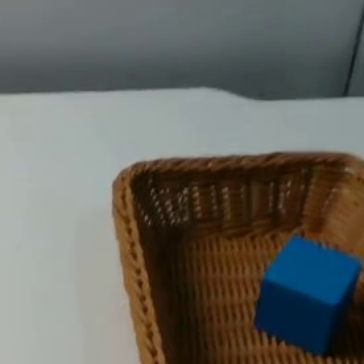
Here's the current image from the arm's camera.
Measured across, the blue cube seen at x=306, y=294 comes to 5.3 centimetres.
In the real scene, the blue cube seen at x=306, y=294 and the basket seen at x=147, y=306 are separated by 10.1 centimetres, point to point.
The estimated depth of the basket seen at x=147, y=306 from the camera is 50.0 centimetres.
